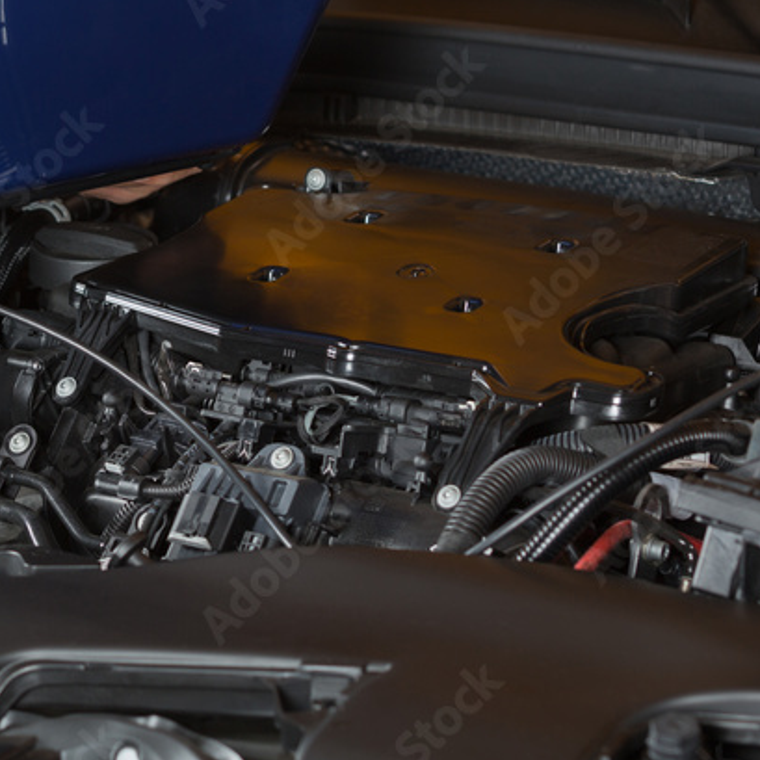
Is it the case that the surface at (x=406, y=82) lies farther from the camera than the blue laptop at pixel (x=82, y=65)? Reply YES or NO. YES
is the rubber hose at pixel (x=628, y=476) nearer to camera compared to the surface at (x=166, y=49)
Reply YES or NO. YES
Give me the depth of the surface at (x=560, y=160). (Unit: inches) 64.1in
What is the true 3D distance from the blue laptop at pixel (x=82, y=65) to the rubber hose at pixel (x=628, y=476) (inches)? 14.9in
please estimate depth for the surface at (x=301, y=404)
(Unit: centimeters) 142.4cm
